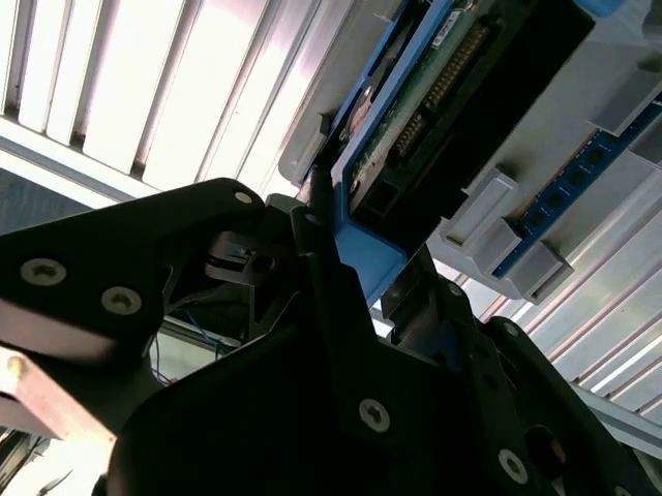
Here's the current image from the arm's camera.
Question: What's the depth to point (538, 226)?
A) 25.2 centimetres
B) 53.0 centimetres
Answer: A

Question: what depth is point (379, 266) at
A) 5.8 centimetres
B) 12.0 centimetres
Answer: B

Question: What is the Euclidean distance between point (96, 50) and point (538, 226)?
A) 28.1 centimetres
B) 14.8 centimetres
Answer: A

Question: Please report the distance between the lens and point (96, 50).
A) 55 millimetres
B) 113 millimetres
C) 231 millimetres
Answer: C

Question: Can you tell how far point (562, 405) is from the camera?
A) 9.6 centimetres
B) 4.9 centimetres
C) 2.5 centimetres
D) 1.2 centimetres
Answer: A

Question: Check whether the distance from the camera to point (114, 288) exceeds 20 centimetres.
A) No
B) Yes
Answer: A

